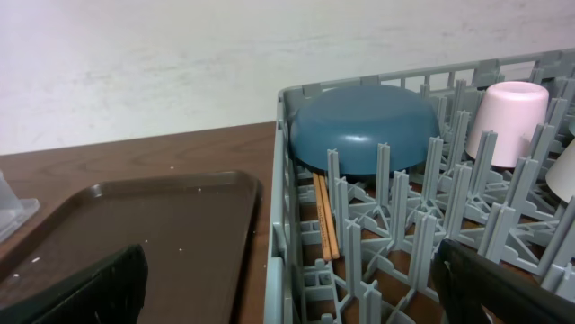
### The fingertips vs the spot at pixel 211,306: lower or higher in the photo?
higher

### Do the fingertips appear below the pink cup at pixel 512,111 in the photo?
yes

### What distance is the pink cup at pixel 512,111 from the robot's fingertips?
345 millimeters

